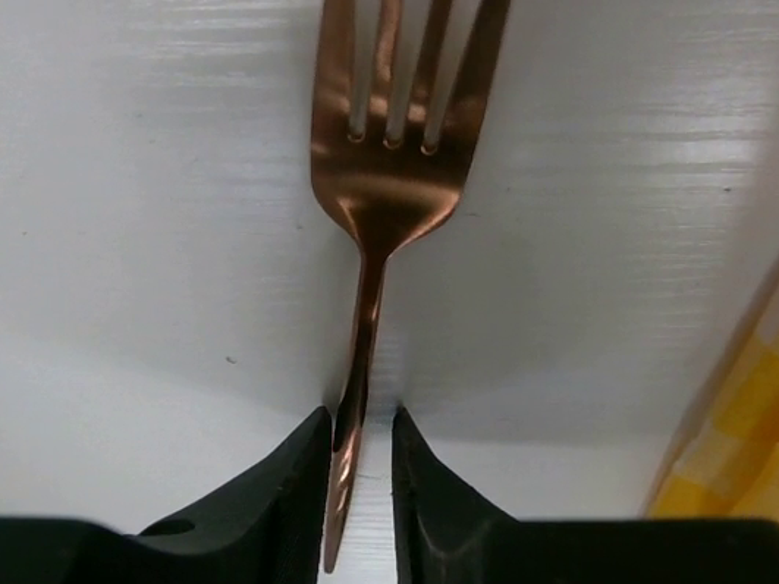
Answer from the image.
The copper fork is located 7.0 centimetres from the end effector's fingertips.
